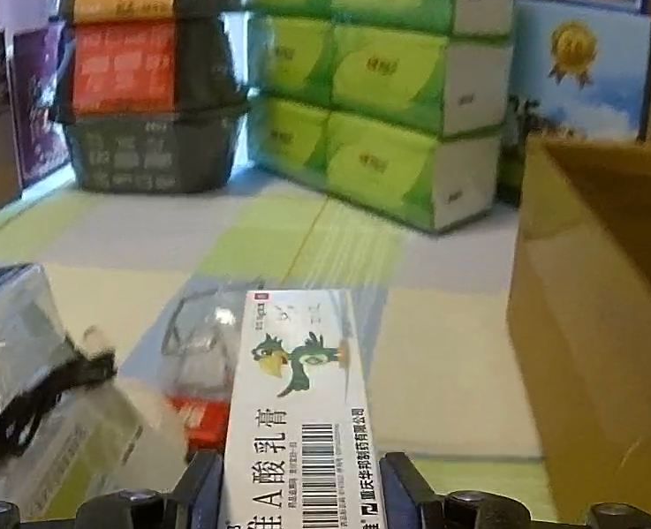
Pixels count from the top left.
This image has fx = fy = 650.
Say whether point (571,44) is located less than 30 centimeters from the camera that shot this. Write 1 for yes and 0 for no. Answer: 0
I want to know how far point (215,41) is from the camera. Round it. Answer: The depth is 60 centimeters.
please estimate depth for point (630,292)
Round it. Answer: 20 centimeters, roughly.
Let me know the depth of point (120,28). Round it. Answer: About 57 centimeters.
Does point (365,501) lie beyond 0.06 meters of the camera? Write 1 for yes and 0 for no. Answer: 1
